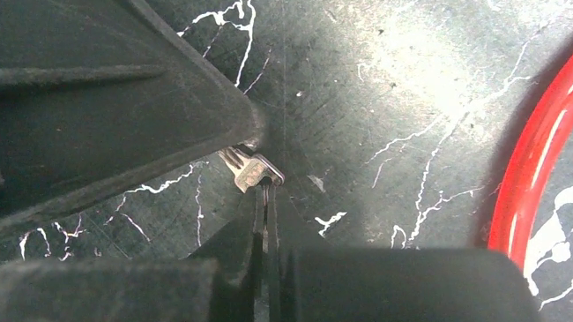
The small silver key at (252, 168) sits 0.3 in from the gripper's fingertips.
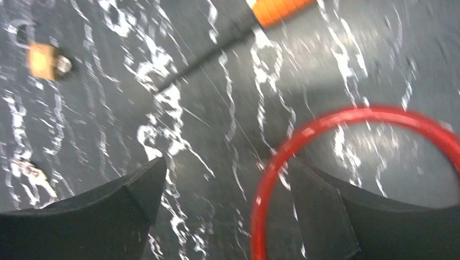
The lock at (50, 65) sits 9.9 in from the gripper's fingertips.
